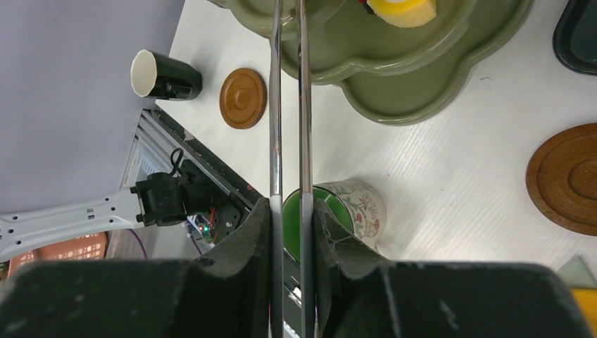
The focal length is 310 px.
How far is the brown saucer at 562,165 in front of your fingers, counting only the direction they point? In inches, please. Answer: 4.5 in
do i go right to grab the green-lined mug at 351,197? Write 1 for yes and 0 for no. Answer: 1
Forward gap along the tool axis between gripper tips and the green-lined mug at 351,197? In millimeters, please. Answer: 118 mm
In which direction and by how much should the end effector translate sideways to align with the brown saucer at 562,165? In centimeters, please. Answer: right 26.9 cm
